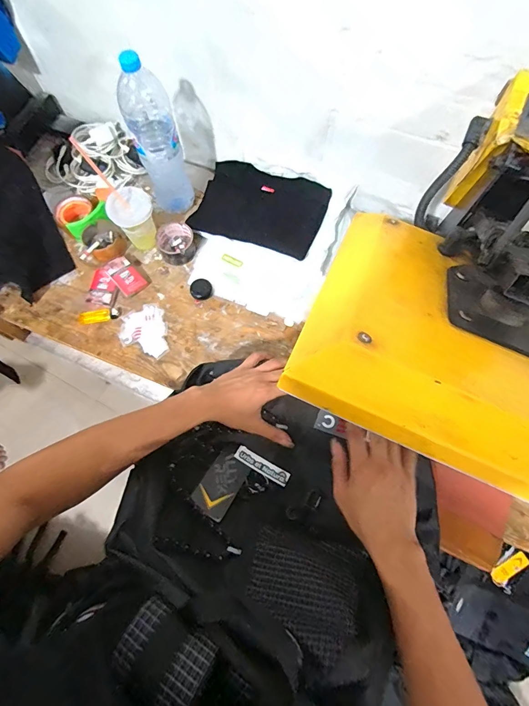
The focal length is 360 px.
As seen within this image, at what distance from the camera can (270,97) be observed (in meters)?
0.704

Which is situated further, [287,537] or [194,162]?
[194,162]

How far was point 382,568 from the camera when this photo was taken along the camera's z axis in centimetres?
39.0

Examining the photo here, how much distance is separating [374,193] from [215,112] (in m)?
0.378

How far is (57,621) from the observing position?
36.4 centimetres

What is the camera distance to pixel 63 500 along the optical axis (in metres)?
0.395

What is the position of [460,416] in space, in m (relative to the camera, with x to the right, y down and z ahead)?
(0.162, 0.052, 0.297)

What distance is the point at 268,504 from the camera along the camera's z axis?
507mm

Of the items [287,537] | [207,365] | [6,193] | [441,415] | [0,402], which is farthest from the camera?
[0,402]

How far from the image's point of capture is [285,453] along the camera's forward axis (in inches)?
21.04

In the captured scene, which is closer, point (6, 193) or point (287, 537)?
point (287, 537)

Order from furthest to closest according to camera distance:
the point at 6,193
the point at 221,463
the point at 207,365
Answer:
the point at 6,193 → the point at 207,365 → the point at 221,463

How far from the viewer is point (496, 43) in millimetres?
484

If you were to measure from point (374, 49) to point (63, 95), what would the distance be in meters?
0.733

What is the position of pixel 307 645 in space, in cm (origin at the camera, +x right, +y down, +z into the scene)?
(4.2, 28.4, 34.9)

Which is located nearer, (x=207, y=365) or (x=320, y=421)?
(x=320, y=421)

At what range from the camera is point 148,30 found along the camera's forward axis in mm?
687

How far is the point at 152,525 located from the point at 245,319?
1.519 feet

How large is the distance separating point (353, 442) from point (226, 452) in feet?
0.636

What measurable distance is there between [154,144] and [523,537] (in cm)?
96.6

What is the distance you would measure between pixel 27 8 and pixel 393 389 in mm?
1004

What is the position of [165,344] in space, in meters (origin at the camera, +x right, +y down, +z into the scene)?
(-0.205, -0.017, 0.740)

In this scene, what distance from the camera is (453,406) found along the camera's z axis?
11.75 inches
